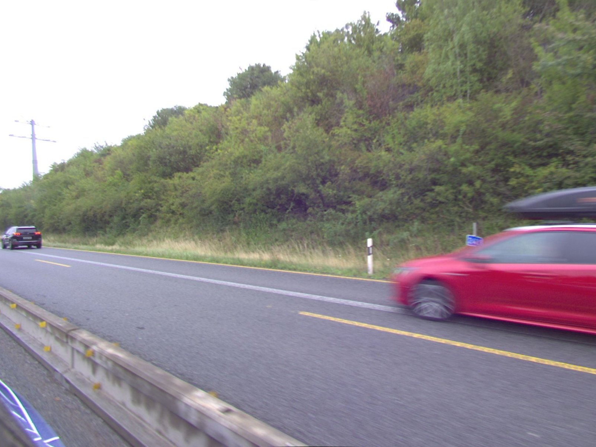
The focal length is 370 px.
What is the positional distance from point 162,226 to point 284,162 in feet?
42.7

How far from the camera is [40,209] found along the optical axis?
45005 mm

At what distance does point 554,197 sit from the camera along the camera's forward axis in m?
9.92

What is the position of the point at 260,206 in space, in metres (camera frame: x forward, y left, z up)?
(18.19, 1.83, 0.81)

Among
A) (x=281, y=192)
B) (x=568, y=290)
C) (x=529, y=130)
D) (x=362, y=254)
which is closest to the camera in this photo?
(x=568, y=290)

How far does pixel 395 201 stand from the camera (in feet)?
43.4

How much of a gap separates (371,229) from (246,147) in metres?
12.4

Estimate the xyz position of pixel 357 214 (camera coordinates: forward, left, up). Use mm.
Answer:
(13918, -2239, 325)

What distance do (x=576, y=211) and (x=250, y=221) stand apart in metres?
13.8

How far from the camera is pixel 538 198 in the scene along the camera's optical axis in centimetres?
1065

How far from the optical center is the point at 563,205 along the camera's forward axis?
10000 mm

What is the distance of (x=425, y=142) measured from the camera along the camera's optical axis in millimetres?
14943

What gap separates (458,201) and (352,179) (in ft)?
16.2

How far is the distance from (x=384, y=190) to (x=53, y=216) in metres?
40.2

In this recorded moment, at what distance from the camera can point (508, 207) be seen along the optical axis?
11075mm

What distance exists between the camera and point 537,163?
36.5 ft

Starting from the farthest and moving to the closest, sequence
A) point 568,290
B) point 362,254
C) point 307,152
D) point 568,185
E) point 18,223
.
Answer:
point 18,223
point 307,152
point 362,254
point 568,185
point 568,290

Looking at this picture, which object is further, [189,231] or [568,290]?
[189,231]

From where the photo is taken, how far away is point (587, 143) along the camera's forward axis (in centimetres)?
977

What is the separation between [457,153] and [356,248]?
4.75m

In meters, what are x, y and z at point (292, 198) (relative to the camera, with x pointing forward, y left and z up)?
(17.64, 0.24, 1.15)

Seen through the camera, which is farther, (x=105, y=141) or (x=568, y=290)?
(x=105, y=141)

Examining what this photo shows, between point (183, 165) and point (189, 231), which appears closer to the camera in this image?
point (189, 231)
